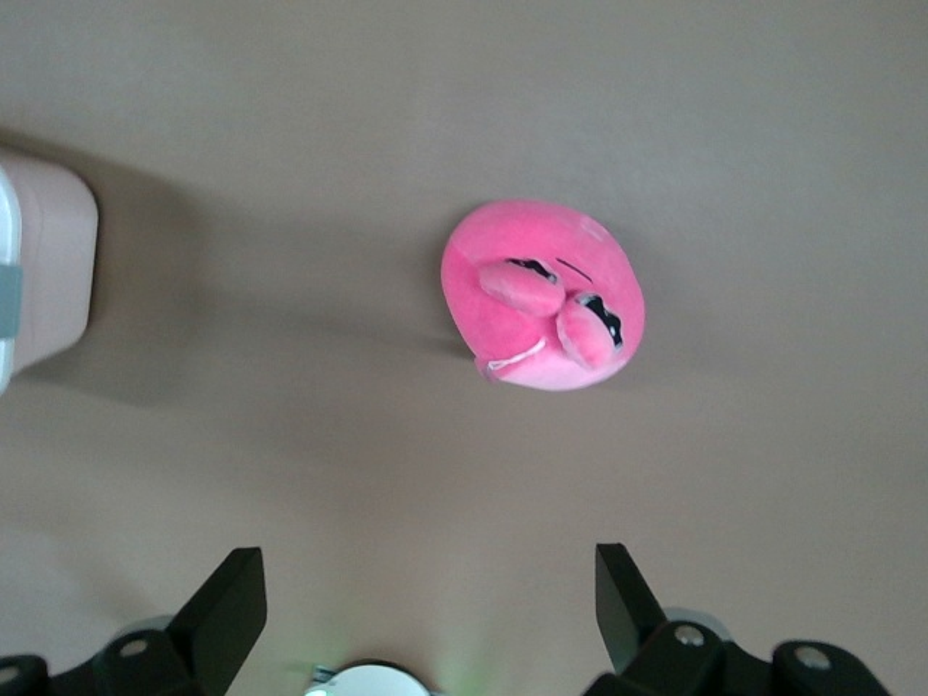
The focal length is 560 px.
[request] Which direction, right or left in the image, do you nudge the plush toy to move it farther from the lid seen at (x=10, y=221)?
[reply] right
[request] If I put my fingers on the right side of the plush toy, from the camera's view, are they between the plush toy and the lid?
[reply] no
